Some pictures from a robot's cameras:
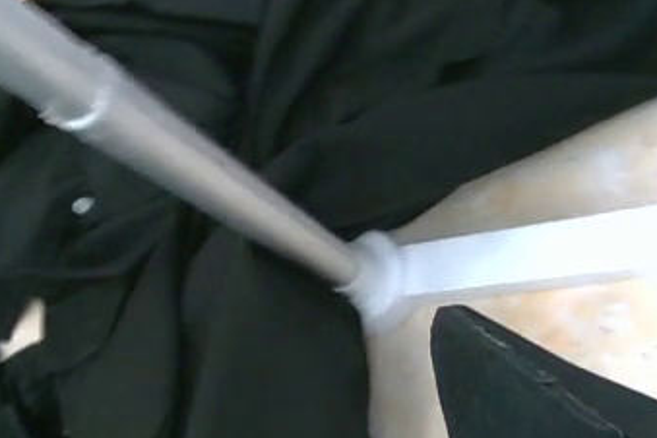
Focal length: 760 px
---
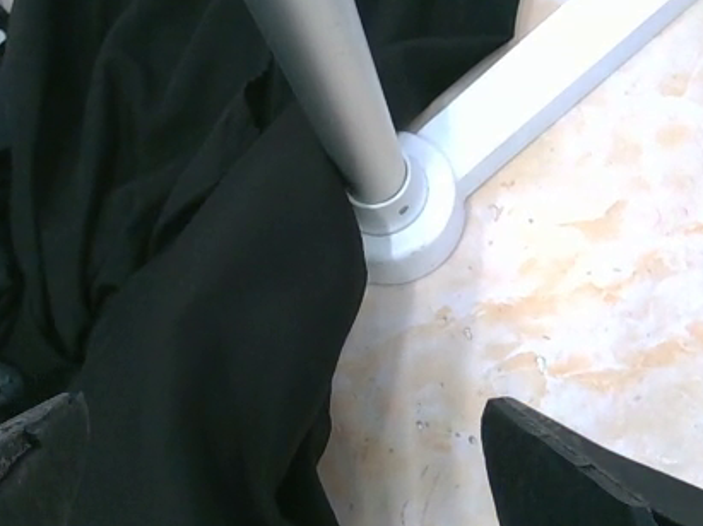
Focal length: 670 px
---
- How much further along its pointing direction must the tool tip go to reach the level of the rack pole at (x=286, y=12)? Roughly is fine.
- roughly 0.07 m
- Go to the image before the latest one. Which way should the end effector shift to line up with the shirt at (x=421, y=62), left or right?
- right
